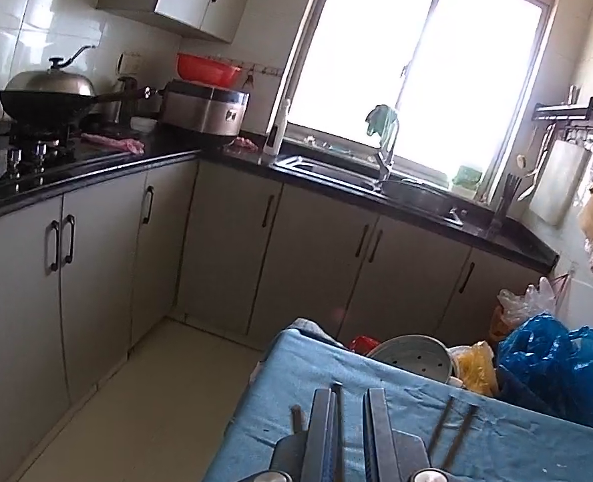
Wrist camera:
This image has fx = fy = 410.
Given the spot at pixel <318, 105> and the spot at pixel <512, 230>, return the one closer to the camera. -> spot at pixel <512, 230>
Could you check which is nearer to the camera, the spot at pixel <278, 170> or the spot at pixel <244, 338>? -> spot at pixel <278, 170>
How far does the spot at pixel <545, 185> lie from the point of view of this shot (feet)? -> 5.2
